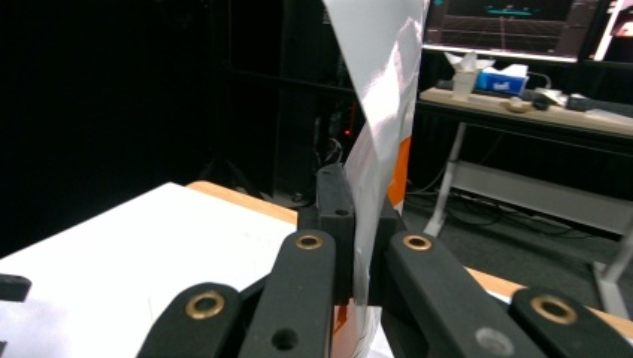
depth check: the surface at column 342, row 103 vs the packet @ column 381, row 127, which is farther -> surface at column 342, row 103
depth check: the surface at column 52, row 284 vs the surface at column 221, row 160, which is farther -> surface at column 221, row 160
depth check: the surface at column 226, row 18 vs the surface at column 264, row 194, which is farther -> surface at column 264, row 194
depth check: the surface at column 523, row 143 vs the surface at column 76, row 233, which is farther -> surface at column 523, row 143
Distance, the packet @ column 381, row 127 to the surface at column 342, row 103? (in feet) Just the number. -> 6.6
